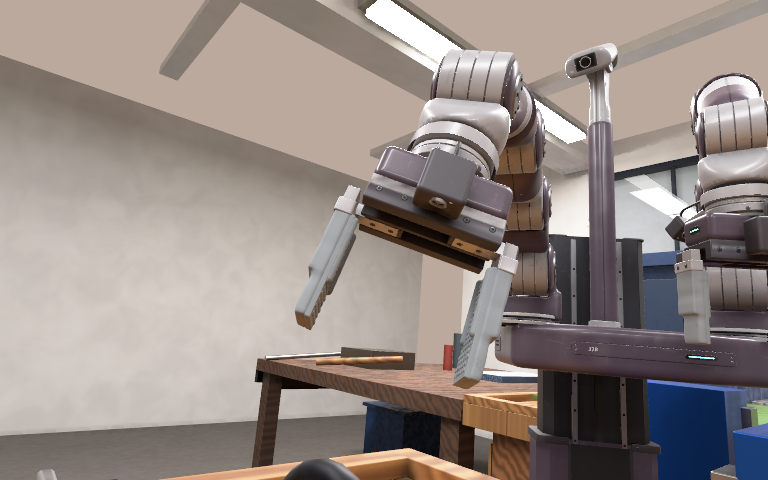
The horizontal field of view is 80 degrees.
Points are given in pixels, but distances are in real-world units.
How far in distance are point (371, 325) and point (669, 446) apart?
5.56 metres

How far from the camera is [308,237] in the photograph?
19.765ft

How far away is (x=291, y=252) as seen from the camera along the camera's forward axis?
5838 millimetres

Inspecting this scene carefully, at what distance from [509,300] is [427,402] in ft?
3.95

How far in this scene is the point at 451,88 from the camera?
0.36 metres

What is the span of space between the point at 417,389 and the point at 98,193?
4050mm

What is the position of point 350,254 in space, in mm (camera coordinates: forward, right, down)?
(6435, -472, 204)

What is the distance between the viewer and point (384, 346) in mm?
6651

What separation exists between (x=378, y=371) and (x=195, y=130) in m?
3.79

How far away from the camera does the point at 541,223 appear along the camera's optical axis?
734 mm

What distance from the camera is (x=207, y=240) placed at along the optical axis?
16.957 ft

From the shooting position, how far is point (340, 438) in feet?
15.62

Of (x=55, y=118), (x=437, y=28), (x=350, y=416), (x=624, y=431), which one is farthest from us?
(x=350, y=416)

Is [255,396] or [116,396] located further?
[255,396]

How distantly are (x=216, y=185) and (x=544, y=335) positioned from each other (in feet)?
16.74

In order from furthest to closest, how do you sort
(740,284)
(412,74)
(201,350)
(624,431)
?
(201,350)
(412,74)
(624,431)
(740,284)

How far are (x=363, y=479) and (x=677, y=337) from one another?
0.55 m

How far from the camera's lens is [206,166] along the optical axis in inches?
206.78

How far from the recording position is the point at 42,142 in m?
4.28

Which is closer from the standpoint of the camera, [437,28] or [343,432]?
[437,28]

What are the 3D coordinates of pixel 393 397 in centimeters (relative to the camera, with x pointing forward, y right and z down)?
(208.4, 4.3, 71.9)

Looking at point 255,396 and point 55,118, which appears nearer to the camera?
point 55,118

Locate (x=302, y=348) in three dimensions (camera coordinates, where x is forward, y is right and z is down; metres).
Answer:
(5.792, -1.034, 1.377)
